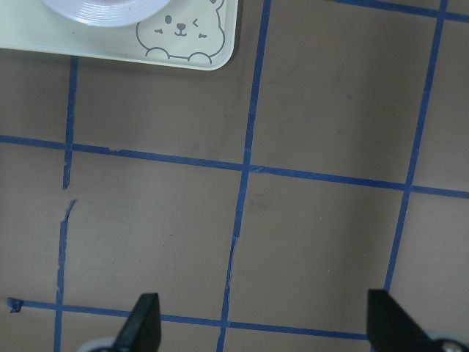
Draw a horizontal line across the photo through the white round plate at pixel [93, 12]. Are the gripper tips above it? No.
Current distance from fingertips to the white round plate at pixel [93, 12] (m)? 0.434 m.
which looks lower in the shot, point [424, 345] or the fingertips Point [424, 345].
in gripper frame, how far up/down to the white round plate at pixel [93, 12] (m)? Up 0.243 m.
